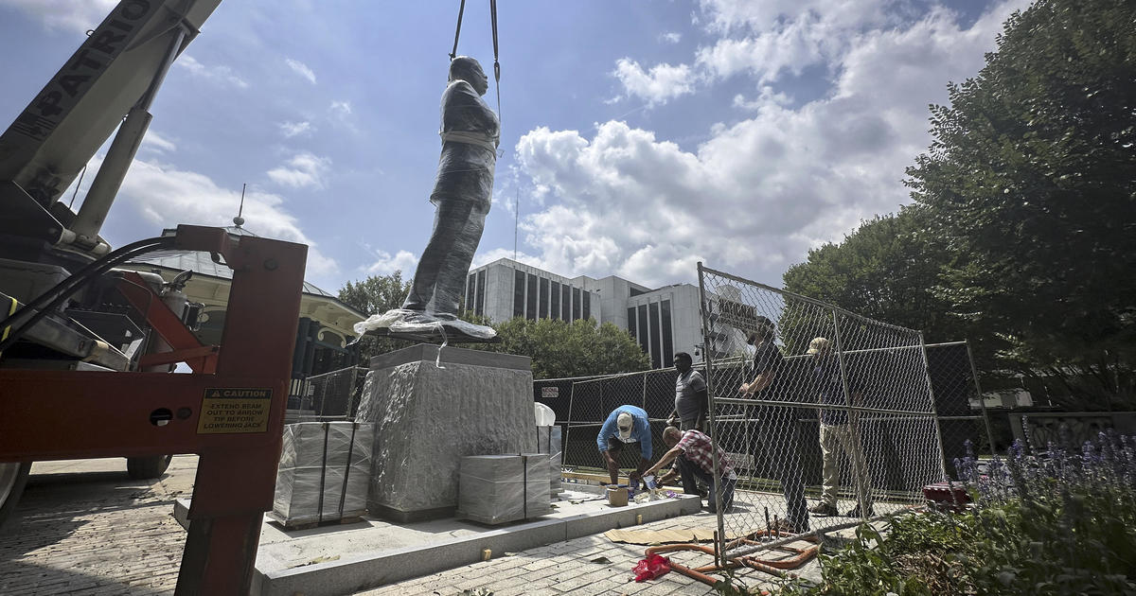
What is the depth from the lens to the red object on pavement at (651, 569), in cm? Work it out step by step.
Edge pixels: (633, 578), (671, 563)
Physical size across the line of sight: about 28.8 cm
Size in pixels = sqrt((671 - 633)^2 + (578 - 563)^2) = 41 px
Focal length: about 480 px
Distance = focal length * physical size / size in pixels = 480 * 28.8 / 41 = 337.2 cm
